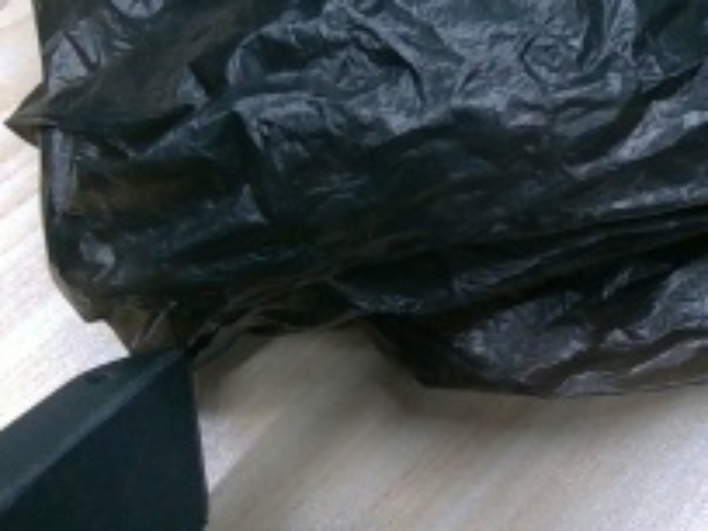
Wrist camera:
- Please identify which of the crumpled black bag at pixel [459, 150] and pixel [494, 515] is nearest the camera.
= crumpled black bag at pixel [459, 150]
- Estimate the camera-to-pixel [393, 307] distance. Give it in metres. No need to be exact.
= 0.08
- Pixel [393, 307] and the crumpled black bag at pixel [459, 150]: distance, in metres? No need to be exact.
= 0.02
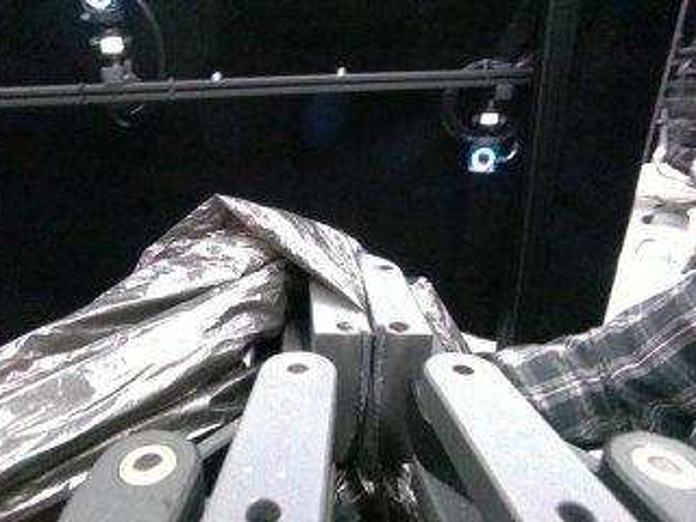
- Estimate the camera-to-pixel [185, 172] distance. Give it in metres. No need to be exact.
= 1.20
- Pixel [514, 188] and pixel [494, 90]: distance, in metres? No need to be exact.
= 0.27
